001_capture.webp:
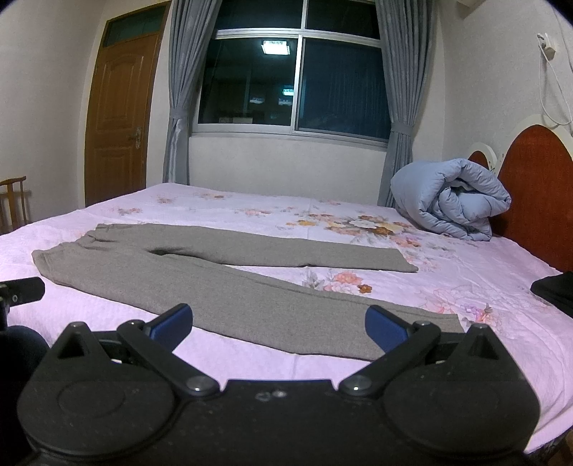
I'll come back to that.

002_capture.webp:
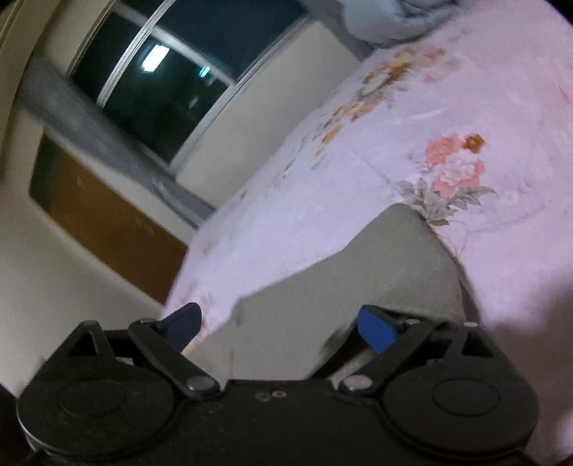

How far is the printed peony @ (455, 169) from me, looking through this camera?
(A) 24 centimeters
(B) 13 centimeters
A
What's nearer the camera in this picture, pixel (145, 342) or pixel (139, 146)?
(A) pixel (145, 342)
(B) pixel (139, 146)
A
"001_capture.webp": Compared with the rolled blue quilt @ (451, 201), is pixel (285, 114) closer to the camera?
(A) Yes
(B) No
B
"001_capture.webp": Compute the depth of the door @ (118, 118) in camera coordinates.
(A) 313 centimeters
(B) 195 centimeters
B
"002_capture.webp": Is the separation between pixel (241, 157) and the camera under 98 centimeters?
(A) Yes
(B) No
B
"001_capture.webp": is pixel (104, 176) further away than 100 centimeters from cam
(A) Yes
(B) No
A
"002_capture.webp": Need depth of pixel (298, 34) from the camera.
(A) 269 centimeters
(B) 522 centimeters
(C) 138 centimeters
C
